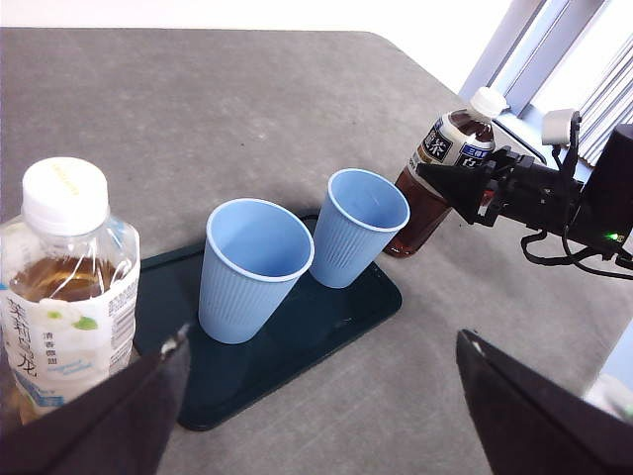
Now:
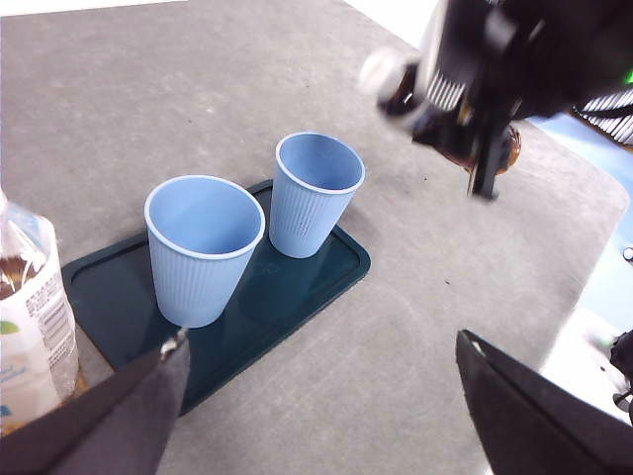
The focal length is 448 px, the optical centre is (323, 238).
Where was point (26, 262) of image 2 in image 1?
[116, 266]
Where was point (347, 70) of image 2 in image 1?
[393, 112]
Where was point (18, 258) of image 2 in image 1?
[110, 262]
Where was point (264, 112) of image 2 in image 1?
[311, 143]
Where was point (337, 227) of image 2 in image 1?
[373, 262]
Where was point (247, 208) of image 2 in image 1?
[298, 235]
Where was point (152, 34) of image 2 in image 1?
[215, 58]
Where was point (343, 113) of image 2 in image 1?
[386, 152]
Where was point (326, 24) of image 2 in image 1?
[376, 65]
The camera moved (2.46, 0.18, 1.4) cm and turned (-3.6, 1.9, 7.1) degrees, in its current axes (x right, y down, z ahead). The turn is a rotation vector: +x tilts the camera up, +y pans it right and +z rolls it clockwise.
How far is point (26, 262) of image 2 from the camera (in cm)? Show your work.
Same point in image 1: (116, 266)
Lens distortion: small
Without the rotation = (116, 266) rotated by (3.6, -1.9, -7.1) degrees = (102, 265)
Disparity in x = 102 - 26 = 76 px
Pixels from centre = 102 - 323 = -221 px
Depth = (focal length * move right - pixels from centre * move ahead) / disparity = (448 * 2.46 - (-221) * 1.4) / 76 = (1102.08 - (-309.4)) / 76 = 1411.48 / 76 = 18.6 cm
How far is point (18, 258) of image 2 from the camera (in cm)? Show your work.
Same point in image 1: (110, 262)
Lens distortion: small
Without the rotation = (110, 262) rotated by (3.6, -1.9, -7.1) degrees = (95, 261)
Disparity in x = 95 - 18 = 77 px
Pixels from centre = 95 - 323 = -228 px
Depth = (focal length * move right - pixels from centre * move ahead) / disparity = (448 * 2.46 - (-228) * 1.4) / 77 = (1102.08 - (-319.2)) / 77 = 1421.28 / 77 = 18.5 cm
